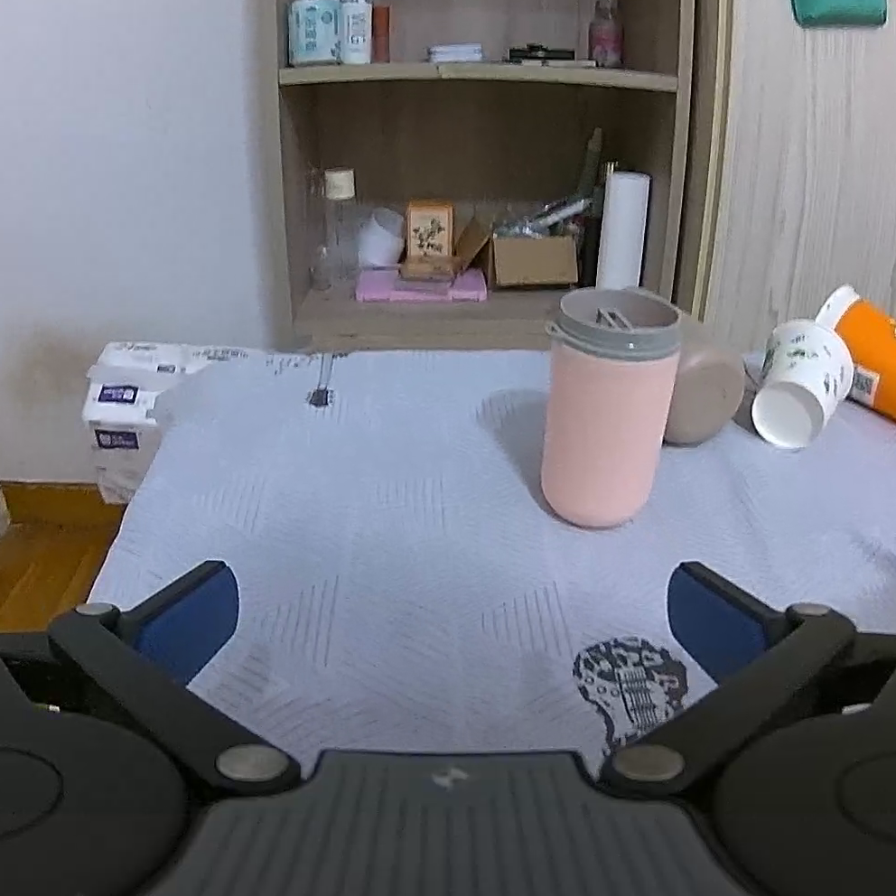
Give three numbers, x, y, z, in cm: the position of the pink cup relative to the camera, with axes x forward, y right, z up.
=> (28.9, 7.5, 3.2)
